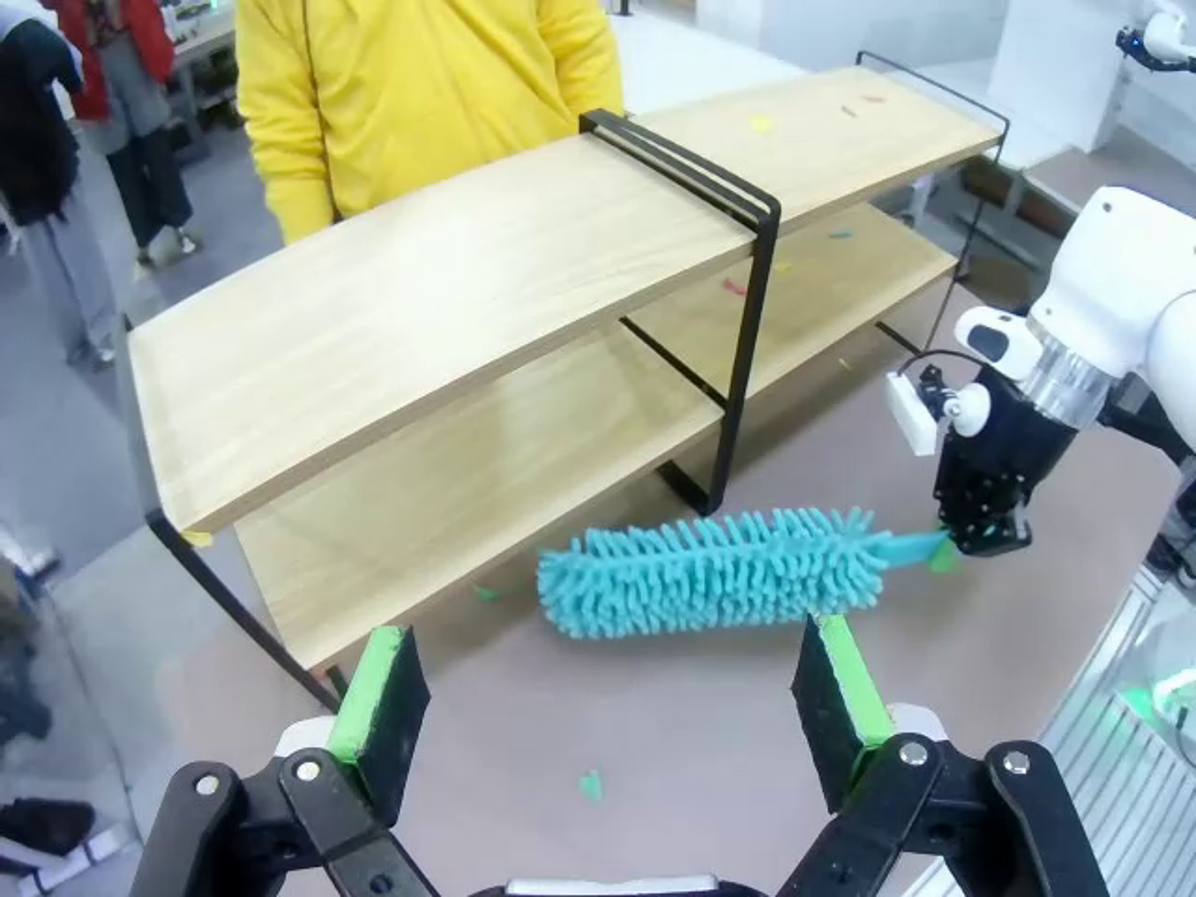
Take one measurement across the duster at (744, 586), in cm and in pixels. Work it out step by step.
Actual size ≈ 9.0 cm
Edge pixels: (737, 516), (748, 626)
Size in the image = √((748 - 737)² + (626 - 516)²) = 111 px
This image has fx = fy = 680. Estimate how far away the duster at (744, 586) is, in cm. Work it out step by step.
Distance from the camera = focal length · actual size / size in the image = 680 · 9.0 / 111 = 55.1 cm
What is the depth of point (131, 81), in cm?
158.4
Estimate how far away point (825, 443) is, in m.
0.756
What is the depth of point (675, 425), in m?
0.567
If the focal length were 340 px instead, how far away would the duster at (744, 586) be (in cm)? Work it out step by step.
Distance from the camera = focal length · actual size / size in the image = 340 · 9.0 / 111 = 27.6 cm
